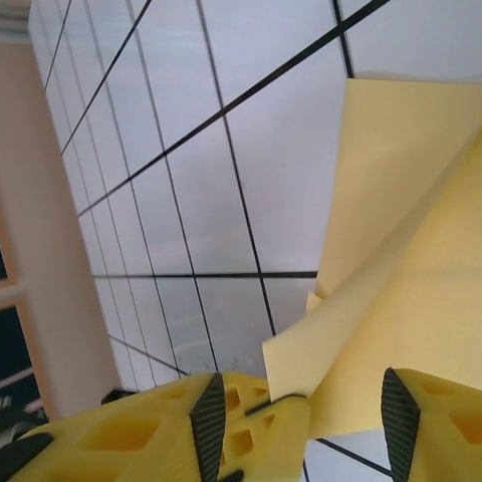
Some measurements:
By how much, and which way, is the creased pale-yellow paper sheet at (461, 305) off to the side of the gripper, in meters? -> That's 0.058 m to the right.
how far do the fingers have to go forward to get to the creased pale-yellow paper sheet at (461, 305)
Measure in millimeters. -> 50 mm along the approach axis.
